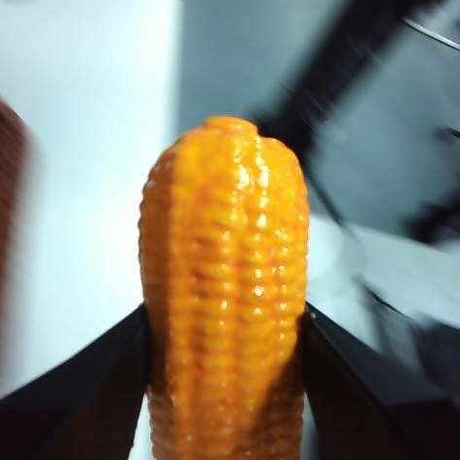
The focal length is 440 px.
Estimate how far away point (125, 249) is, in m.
0.443
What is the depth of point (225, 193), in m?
0.103
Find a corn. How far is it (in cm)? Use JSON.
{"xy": [225, 285], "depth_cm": 10.4}
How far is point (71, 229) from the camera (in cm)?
43.1
